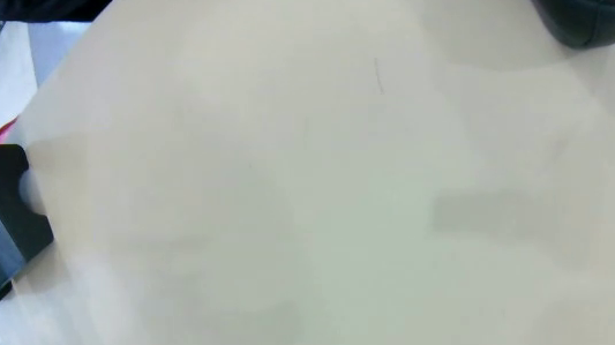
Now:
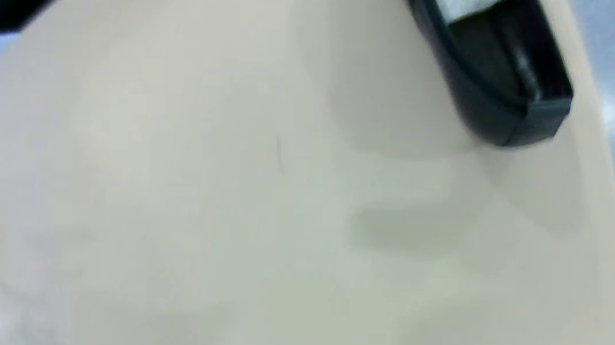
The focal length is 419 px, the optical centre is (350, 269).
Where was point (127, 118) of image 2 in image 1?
[228, 55]
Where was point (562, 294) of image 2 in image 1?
out of view
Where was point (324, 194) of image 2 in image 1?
[424, 105]
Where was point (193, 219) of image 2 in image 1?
[296, 142]
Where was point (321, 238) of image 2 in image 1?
[423, 149]
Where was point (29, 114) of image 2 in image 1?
[130, 67]
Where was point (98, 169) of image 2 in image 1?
[201, 105]
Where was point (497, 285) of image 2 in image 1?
[604, 194]
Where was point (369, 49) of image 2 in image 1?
out of view
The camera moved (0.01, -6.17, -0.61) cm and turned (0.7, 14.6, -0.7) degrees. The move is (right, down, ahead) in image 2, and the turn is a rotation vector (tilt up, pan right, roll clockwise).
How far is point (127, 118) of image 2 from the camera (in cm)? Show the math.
Match in image 1: (228, 55)
Lens distortion: too large to triangulate
Depth by eye ~ 29.6 cm
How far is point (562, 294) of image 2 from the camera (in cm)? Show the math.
Match in image 1: out of view, so can't triangulate
Depth by eye ~ 30.4 cm
